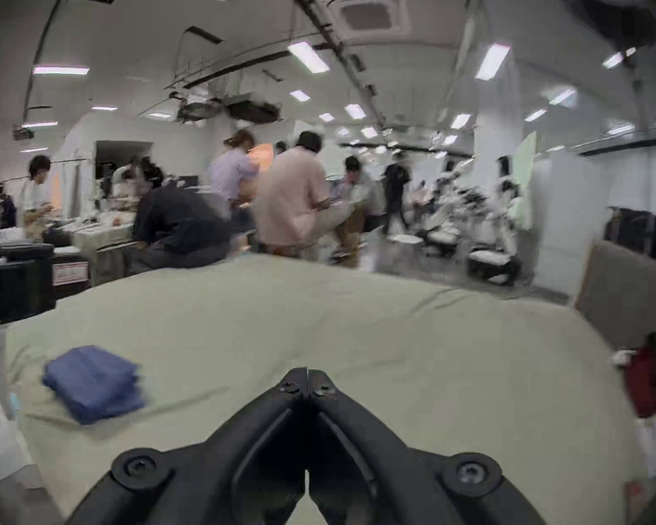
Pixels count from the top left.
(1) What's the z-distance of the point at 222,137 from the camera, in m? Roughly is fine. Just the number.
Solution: 5.94
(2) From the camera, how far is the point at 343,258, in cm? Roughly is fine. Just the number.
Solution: 261
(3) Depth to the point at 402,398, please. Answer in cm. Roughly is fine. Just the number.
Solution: 38
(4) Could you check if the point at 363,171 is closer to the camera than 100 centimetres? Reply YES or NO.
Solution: NO
